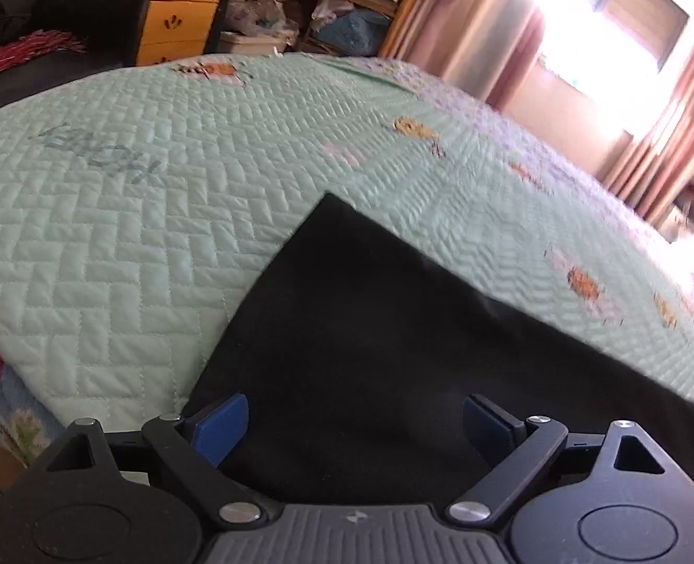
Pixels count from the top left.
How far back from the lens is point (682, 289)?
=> Approx. 0.764 meters.
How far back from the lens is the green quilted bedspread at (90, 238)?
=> Approx. 0.174 meters.
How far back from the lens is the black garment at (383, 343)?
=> Approx. 0.198 meters.
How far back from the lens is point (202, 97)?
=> Approx. 0.362 meters.
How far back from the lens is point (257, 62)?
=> Approx. 0.539 meters.
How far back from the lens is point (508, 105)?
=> Approx. 2.057 meters.
